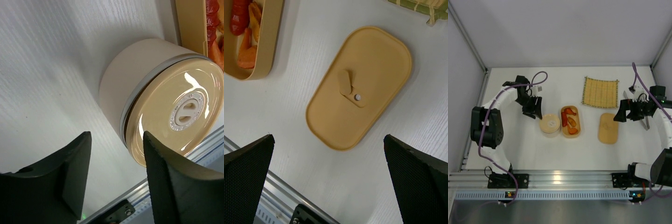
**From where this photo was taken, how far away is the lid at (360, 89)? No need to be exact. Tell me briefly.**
265 mm, roughly.

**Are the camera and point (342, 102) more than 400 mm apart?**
No.

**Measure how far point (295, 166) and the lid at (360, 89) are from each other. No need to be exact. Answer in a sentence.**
It's about 198 mm.

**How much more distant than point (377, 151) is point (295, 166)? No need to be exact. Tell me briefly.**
About 73 mm further away.

